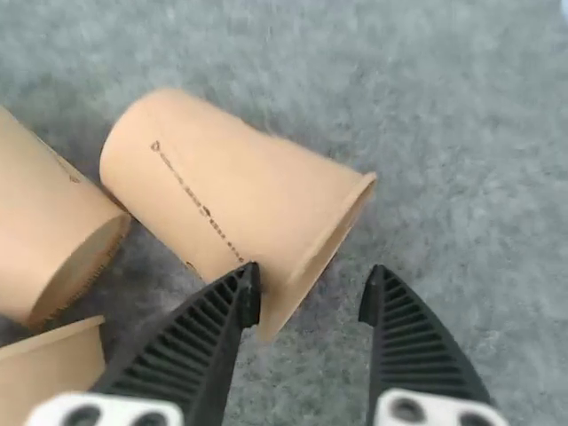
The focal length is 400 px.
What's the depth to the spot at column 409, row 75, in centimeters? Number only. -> 22.0
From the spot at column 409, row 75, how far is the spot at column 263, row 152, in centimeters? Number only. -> 11.8
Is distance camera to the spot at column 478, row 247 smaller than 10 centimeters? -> no
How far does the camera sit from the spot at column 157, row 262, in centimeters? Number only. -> 17.8
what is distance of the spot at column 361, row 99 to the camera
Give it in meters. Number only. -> 0.213
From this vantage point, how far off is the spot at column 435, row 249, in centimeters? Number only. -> 19.4
